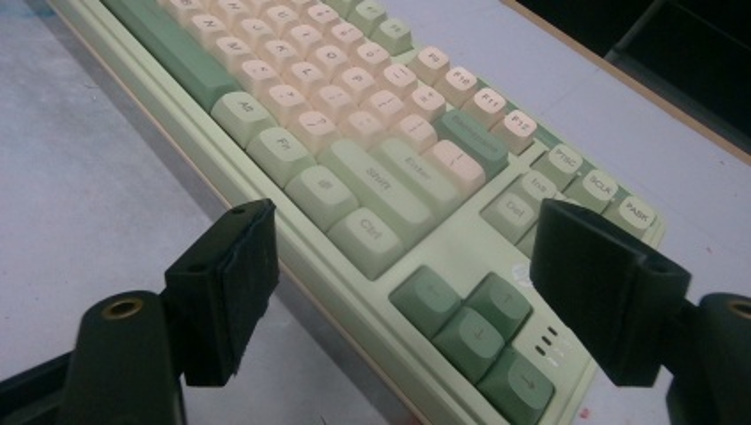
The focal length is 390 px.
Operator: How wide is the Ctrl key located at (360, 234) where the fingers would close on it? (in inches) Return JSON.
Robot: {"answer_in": 0.9}
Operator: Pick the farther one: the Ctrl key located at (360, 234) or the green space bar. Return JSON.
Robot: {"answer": "green space bar"}
